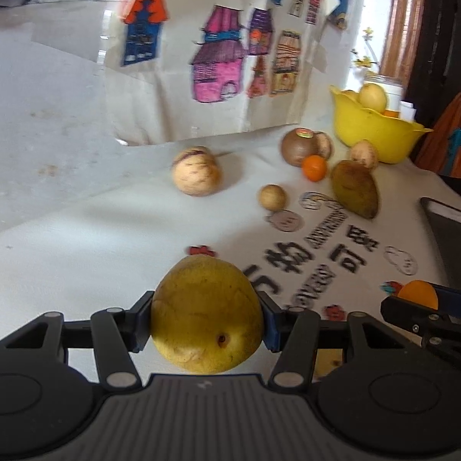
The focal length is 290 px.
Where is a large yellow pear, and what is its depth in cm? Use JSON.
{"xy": [207, 324], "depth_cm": 10.4}
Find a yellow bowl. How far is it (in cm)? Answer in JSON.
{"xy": [393, 137], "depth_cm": 39.4}
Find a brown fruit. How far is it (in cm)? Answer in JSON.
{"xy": [299, 142], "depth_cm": 34.8}
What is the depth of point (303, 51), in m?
0.360
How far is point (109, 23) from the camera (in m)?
0.173
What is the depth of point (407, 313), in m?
0.138
